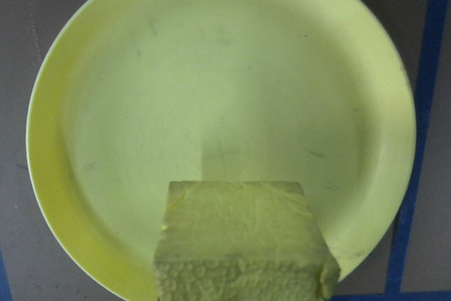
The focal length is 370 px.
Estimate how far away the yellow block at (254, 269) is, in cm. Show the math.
Real size ≈ 6.0 cm
Edge pixels: (153, 269), (340, 269)
Size in the image = 340 − 153 = 187 px
Distance = focal length × real size / size in the image = 370 × 6.0 / 187 = 11.9 cm
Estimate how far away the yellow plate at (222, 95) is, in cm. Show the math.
Real size ≈ 18.4 cm
Edge pixels: (26, 142), (414, 142)
Size in the image = 414 − 26 = 388 px
Distance = focal length × real size / size in the image = 370 × 18.4 / 388 = 17.5 cm
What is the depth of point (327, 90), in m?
0.183
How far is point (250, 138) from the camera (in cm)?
19.0
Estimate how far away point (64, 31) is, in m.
0.156
